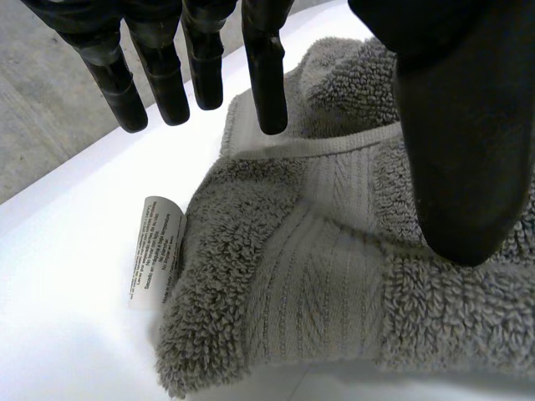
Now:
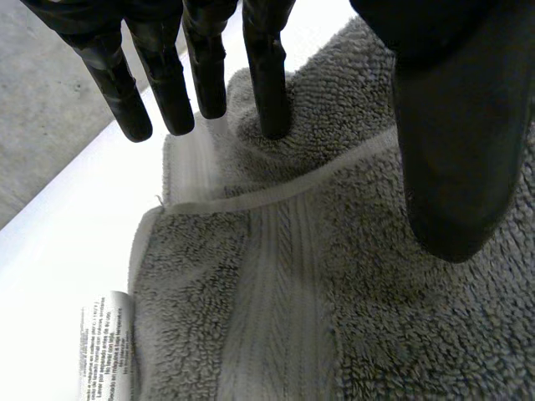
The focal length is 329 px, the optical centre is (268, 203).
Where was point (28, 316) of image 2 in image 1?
[55, 255]
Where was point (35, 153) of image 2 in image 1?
[88, 111]
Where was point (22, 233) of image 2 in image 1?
[62, 182]
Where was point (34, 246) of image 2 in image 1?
[72, 195]
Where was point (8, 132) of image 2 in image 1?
[69, 87]
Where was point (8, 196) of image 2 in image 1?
[56, 147]
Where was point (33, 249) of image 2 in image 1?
[70, 197]
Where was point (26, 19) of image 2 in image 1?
out of view
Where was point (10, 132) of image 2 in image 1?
[71, 87]
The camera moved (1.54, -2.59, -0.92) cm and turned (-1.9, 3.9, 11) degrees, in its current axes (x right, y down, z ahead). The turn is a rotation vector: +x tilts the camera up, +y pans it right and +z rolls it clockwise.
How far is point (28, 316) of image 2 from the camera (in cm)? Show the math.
Same point in image 1: (55, 255)
Lens distortion: small
With the camera's turn undone = (55, 255) rotated by (1.9, -3.9, -11) degrees = (37, 289)
Shift in y = 289 - 316 = -27 px
Pixels from centre = 289 - 203 = 86 px
Depth = (focal length × move down - pixels from centre × move ahead) / shift = (329 × (-2.59) - 86 × (-0.92)) / (-27) = (-852.11 - (-79.12)) / (-27) = -772.99 / (-27) = 28.6 cm
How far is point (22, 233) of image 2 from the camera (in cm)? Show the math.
Same point in image 1: (62, 182)
Lens distortion: small
With the camera's turn undone = (62, 182) rotated by (1.9, -3.9, -11) degrees = (28, 214)
Shift in y = 214 - 233 = -19 px
Pixels from centre = 214 - 203 = 11 px
Depth = (focal length × move down - pixels from centre × move ahead) / shift = (329 × (-2.59) - 11 × (-0.92)) / (-19) = (-852.11 - (-10.12)) / (-19) = -841.99 / (-19) = 44.3 cm
